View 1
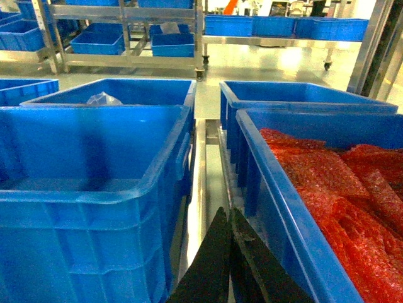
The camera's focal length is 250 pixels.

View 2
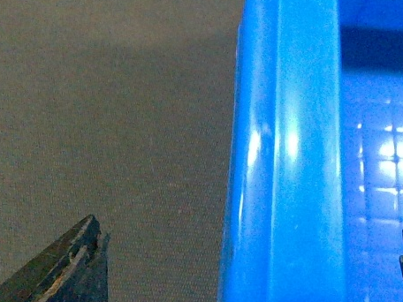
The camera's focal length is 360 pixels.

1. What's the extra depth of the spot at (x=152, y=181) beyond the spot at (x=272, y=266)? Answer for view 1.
around 14.5 centimeters
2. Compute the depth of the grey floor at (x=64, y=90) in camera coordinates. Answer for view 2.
around 26.8 centimeters
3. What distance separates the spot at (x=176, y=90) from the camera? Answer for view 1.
around 94.7 centimeters
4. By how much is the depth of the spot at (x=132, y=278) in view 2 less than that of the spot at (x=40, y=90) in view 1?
62.6 centimeters
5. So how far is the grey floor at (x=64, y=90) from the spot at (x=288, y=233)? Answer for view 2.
around 23.3 centimeters
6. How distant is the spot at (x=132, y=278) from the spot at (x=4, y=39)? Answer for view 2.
around 21.0 centimeters
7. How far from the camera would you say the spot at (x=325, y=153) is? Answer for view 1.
around 46.4 centimeters
